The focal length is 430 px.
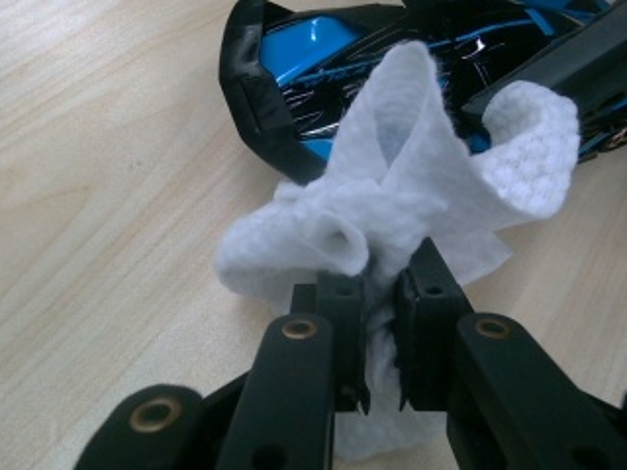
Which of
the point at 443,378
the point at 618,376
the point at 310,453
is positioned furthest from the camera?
the point at 618,376

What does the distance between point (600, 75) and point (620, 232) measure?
67 millimetres

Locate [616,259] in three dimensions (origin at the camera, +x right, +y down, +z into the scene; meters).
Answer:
(0.093, 0.007, 0.125)

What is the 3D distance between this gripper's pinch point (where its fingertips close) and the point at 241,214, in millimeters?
40

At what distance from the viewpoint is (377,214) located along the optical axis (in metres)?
0.075

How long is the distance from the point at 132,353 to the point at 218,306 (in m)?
0.024

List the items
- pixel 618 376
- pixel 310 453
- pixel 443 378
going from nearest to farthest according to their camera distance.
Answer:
pixel 310 453 < pixel 443 378 < pixel 618 376

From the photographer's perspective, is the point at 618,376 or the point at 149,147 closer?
the point at 618,376

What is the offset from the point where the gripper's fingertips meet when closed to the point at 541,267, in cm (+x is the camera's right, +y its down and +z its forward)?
(5.3, 0.2, 1.0)

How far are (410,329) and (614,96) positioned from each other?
7.0cm

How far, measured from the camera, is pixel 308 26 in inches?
4.60

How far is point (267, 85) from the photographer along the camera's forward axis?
105 millimetres

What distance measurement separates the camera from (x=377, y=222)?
7.5cm

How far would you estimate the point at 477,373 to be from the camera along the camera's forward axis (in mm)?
55

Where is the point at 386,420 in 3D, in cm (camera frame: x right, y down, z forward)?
(1.5, 3.8, 8.7)

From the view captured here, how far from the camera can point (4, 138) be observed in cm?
13.3

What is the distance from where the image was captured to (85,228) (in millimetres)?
122

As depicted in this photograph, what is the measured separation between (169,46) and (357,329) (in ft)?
0.429

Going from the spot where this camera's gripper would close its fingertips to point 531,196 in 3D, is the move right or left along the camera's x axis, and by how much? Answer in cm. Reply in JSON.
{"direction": "right", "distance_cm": 2.2}

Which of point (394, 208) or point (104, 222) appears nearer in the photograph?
point (394, 208)

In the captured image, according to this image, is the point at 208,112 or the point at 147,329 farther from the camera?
the point at 208,112

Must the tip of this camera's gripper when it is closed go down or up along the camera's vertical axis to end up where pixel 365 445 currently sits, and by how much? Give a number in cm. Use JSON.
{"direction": "down", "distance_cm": 3.7}

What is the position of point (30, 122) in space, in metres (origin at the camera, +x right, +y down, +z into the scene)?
(-0.088, -0.035, 0.136)

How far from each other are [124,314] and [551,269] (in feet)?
0.397

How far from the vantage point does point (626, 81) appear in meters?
0.084

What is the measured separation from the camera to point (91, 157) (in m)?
0.132

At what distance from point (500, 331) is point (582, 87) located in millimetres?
59
